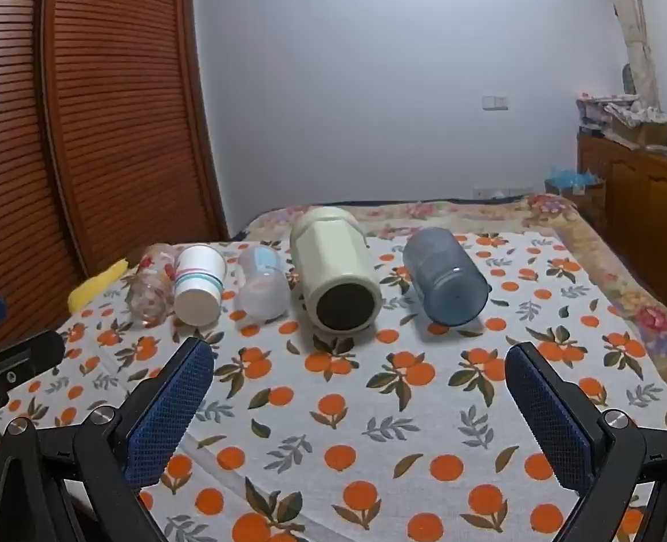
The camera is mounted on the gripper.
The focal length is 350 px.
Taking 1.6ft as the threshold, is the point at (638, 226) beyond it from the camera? Yes
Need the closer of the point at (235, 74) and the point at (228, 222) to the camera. I'd say the point at (235, 74).
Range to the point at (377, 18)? Around 5.8ft.
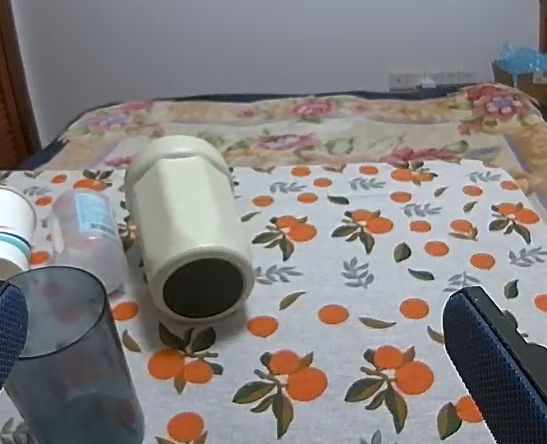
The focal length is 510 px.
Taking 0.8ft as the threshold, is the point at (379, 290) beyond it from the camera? Yes
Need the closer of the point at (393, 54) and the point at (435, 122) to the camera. I'd say the point at (435, 122).
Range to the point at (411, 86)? Around 7.4ft.
